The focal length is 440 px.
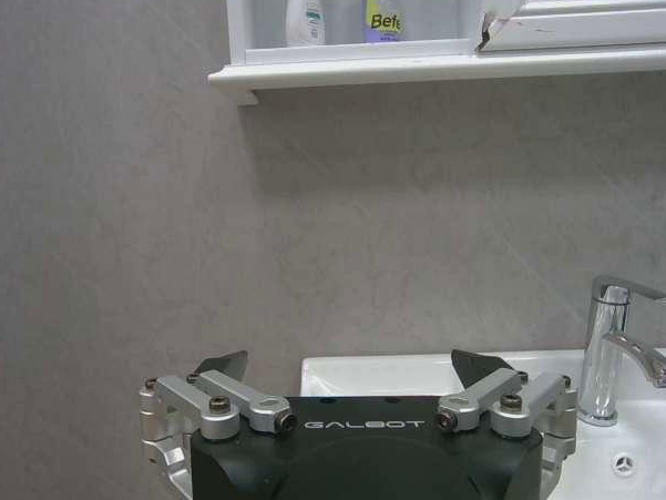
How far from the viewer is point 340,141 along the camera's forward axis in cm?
59.9

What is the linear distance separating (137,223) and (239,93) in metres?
0.242

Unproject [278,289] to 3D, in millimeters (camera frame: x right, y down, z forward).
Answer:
(-79, 58, 634)

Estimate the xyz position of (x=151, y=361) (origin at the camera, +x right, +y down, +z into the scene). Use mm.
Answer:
(-279, 172, 658)

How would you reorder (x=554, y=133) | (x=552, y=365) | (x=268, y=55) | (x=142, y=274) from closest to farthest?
(x=268, y=55) < (x=552, y=365) < (x=554, y=133) < (x=142, y=274)

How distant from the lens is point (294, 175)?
608mm

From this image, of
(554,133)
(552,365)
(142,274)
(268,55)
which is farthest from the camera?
(142,274)

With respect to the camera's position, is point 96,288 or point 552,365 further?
point 96,288

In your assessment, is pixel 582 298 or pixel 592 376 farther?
pixel 582 298

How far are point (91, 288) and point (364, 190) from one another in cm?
43.0

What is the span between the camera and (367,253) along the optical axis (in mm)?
621

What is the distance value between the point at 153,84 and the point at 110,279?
28.8 cm

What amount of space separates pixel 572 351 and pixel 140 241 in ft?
2.125

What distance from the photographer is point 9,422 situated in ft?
2.230

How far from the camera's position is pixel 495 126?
591 millimetres

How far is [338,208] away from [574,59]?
0.324 meters

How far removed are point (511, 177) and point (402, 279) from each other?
0.204m

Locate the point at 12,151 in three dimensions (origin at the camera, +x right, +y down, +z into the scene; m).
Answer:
(-0.460, -0.142, 0.616)

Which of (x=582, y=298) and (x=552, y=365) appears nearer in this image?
(x=552, y=365)

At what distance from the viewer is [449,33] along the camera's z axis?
1.897 feet

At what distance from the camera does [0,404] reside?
0.675 metres

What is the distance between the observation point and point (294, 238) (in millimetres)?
622

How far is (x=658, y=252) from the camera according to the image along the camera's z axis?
61.2 cm
